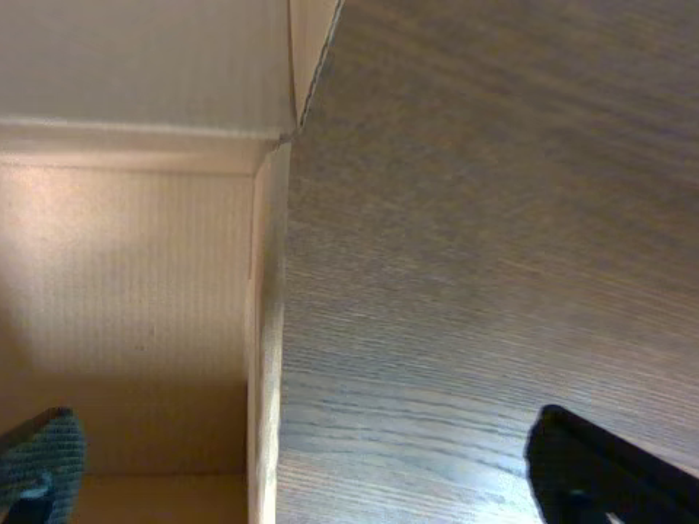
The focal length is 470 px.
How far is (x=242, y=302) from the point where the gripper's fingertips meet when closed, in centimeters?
11.5

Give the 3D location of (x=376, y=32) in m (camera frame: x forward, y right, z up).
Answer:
(0.201, 0.011, 0.097)

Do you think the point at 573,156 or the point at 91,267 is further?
the point at 573,156

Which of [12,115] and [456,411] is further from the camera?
[456,411]

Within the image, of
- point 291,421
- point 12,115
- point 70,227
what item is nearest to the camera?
point 12,115

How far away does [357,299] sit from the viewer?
213mm

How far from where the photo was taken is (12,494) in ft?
0.23

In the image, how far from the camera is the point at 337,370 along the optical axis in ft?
0.70

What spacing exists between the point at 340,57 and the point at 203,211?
8.7 centimetres

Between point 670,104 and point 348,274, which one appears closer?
point 348,274

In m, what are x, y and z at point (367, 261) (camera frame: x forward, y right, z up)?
(0.211, 0.008, 0.000)

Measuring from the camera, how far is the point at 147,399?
198mm

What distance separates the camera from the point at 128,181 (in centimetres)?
18.7

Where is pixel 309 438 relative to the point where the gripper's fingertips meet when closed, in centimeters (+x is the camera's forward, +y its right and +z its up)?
(12.1, -1.0, -4.7)

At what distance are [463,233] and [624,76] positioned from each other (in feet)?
0.34

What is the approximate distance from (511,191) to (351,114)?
0.267 ft

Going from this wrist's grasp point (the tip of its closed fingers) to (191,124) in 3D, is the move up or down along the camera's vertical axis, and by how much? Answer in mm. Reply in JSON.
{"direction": "up", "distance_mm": 64}

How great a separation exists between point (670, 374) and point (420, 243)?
15.0 centimetres

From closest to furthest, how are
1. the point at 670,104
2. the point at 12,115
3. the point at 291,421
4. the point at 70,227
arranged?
1. the point at 12,115
2. the point at 70,227
3. the point at 291,421
4. the point at 670,104

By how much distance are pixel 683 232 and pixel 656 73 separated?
0.08 metres

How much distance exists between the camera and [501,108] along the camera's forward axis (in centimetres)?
21.6

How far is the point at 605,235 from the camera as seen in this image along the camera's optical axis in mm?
234

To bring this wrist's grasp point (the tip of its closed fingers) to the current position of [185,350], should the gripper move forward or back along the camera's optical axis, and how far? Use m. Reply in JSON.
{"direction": "forward", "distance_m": 0.104}

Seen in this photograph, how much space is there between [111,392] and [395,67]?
18.5 centimetres

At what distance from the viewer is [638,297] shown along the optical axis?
0.24 m

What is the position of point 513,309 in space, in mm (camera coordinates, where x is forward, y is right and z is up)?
(229, 77, -22)

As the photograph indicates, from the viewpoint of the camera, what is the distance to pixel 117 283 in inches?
7.49
